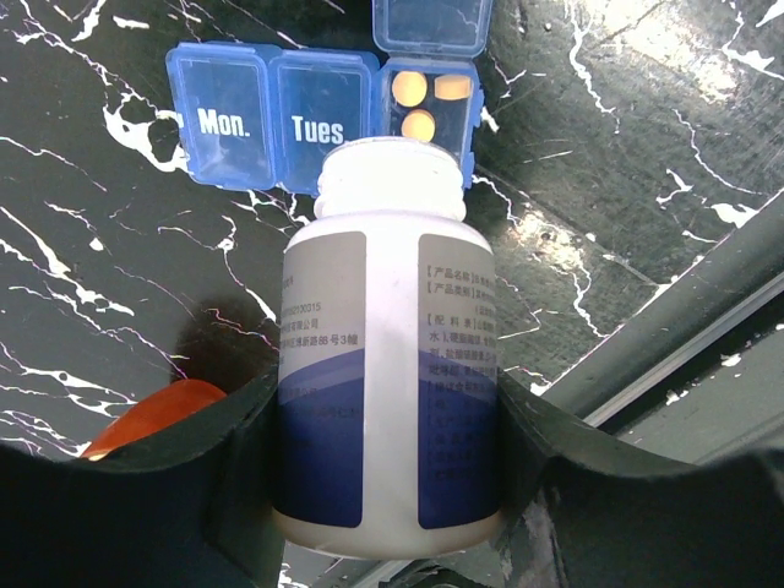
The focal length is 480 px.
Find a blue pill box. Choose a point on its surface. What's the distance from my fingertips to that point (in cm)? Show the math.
Where the fingertips would meet: pixel (387, 360), depth ~ 14.9 cm
Blue pill box: pixel (265, 110), depth ~ 13.2 cm
Ahead = object depth - fingertip depth = 13.2 - 14.9 = -1.7 cm
Right of the fingertips ~ -3.4 cm
Down from the fingertips ~ -7.1 cm
Distance = sqrt(ahead**2 + right**2 + down**2) = sqrt((-1.7)**2 + (-3.4)**2 + (-7.1)**2) = 8.1 cm
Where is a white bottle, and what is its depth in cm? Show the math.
Pixel: (387, 374)
Edges: (387, 137), (387, 559)
Apparent span = 559 - 137 = 422 px
Real span ~ 8.3 cm
Distance from the camera = focal length * real span / apparent span = 480 * 8.3 / 422 = 9.4 cm
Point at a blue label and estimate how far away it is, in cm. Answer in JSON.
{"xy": [322, 397], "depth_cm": 9.2}
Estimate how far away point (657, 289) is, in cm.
17.4
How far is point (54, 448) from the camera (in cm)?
3.3
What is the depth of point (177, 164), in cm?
17.0
